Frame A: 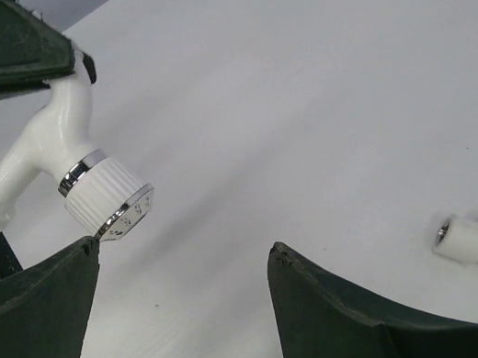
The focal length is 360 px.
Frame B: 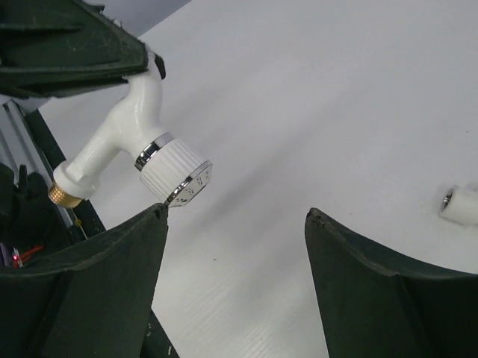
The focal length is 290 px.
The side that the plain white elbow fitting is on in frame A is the right.
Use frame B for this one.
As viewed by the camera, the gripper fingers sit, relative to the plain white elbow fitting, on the left.
